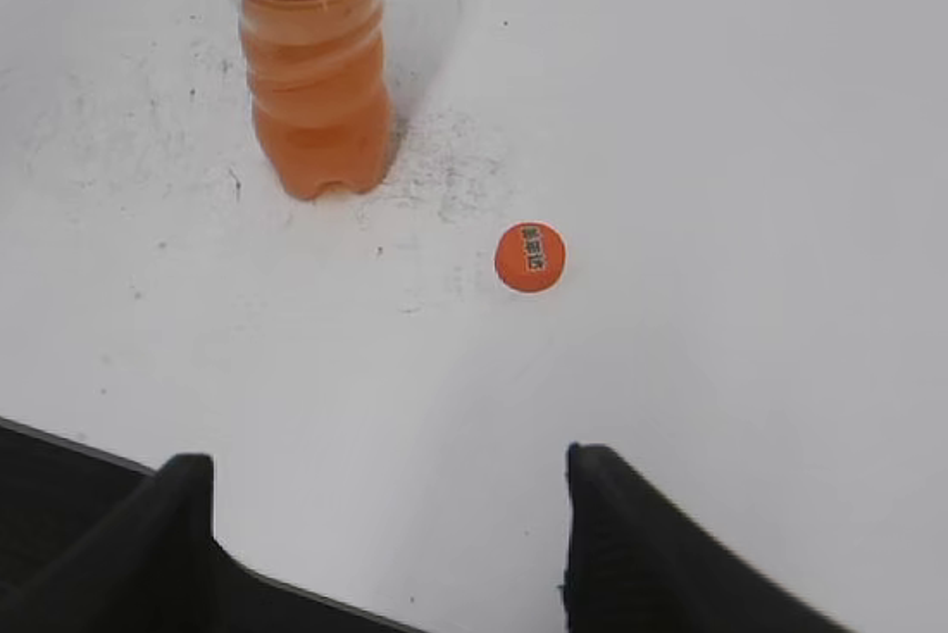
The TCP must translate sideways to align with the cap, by 6.1 cm to the right.
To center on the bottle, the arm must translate left.
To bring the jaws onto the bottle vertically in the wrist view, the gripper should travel 3.1 cm up.
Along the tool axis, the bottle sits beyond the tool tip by 22.4 cm.
